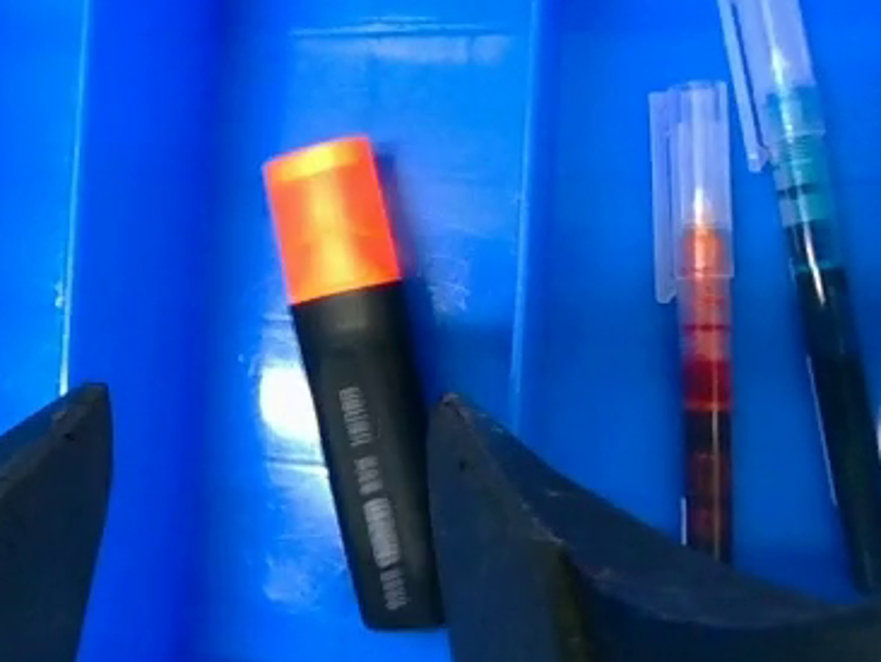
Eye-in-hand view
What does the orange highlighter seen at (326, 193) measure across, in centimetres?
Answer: approx. 2.3 cm
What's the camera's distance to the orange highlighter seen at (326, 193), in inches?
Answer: approx. 7.9 in
